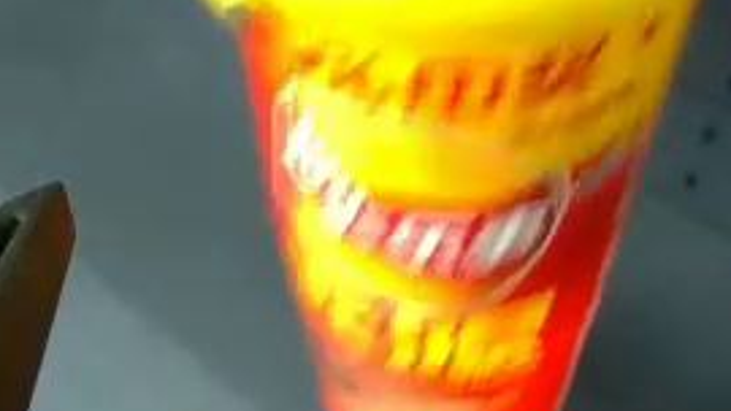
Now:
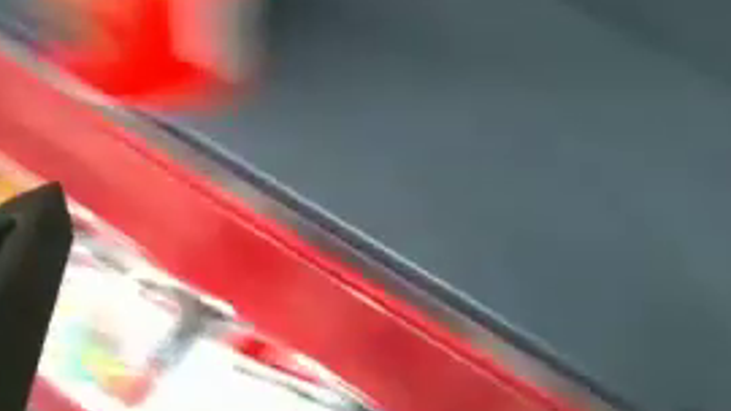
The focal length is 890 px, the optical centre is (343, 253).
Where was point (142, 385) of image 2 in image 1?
out of view
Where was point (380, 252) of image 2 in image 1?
out of view
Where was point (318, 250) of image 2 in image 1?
out of view
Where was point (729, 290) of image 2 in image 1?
out of view
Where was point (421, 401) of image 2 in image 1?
out of view
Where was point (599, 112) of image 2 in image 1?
out of view
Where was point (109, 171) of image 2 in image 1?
out of view
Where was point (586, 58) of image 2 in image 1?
out of view
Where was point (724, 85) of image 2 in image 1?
out of view
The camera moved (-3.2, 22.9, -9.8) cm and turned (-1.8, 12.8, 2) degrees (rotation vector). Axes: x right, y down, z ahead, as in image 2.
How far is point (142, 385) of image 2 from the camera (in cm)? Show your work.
Same point in image 1: out of view, so can't triangulate
Estimated depth ≈ 65.1 cm
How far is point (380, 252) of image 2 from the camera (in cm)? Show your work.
Same point in image 1: out of view, so can't triangulate
Estimated depth ≈ 26.2 cm
